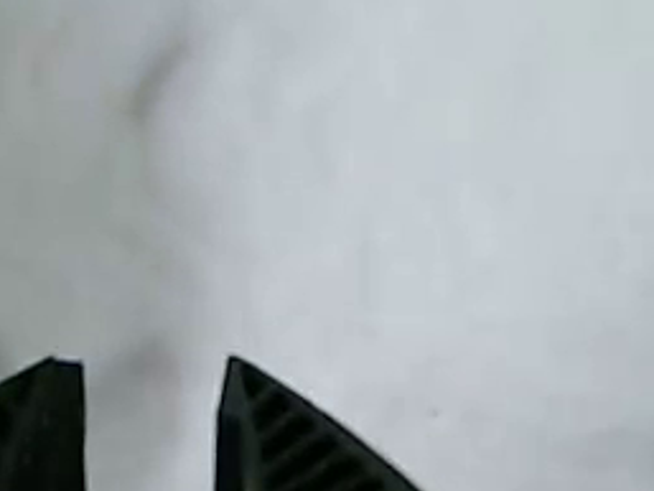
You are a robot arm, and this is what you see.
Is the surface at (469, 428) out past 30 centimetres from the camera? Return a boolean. false
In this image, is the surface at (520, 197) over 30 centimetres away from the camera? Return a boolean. false
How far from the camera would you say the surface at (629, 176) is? 13.7 centimetres
